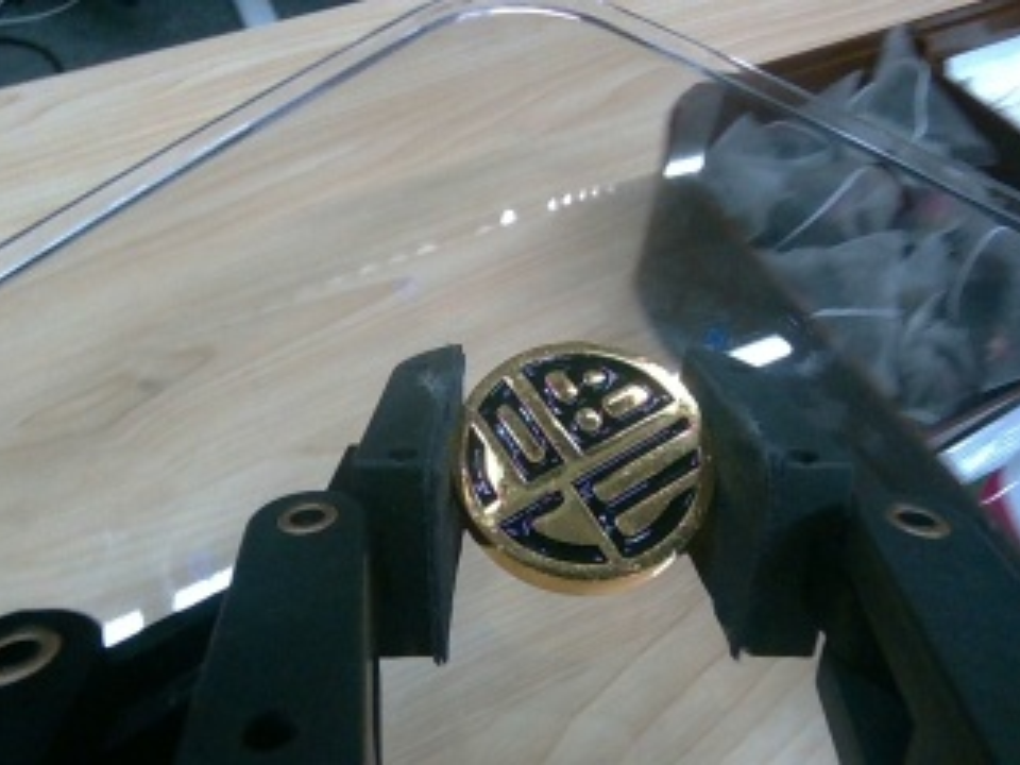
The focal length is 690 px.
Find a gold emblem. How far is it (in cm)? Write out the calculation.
Position in the image: (584, 460)
Endpoints: (460, 468), (709, 468)
Size in pixels = 709 - 460 = 249 px
Physical size ~ 3.2 cm
Distance from the camera = focal length * physical size / size in pixels = 690 * 3.2 / 249 = 8.9 cm
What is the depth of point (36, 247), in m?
0.265
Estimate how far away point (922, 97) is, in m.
0.236
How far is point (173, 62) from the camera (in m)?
0.336
